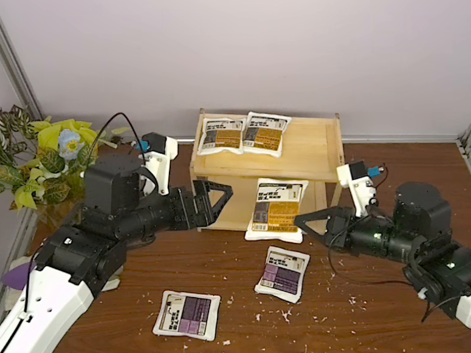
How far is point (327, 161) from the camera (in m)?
0.91
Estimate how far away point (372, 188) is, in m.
0.69
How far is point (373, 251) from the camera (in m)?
0.65
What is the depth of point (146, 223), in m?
0.60
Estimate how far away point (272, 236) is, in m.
0.74
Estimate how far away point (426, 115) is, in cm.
120.5
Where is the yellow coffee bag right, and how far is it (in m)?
(220, 134), 0.933 m
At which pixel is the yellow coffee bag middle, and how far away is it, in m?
(264, 132), 0.930 m
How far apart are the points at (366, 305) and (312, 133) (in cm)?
38.3
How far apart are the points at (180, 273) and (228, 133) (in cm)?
33.0
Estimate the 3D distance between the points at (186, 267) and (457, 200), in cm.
69.9
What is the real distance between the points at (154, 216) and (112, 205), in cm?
8.5
